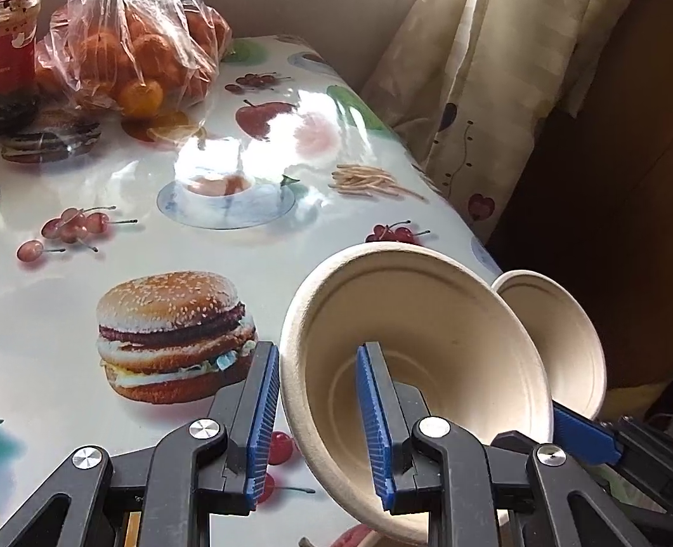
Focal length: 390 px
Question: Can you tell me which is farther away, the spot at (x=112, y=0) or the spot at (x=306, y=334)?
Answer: the spot at (x=112, y=0)

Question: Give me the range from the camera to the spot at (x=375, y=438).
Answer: ~85 millimetres

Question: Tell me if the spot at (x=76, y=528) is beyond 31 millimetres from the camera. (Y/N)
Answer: Y

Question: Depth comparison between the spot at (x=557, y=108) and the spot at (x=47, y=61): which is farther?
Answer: the spot at (x=557, y=108)

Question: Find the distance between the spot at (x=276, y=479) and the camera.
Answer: ~185 millimetres

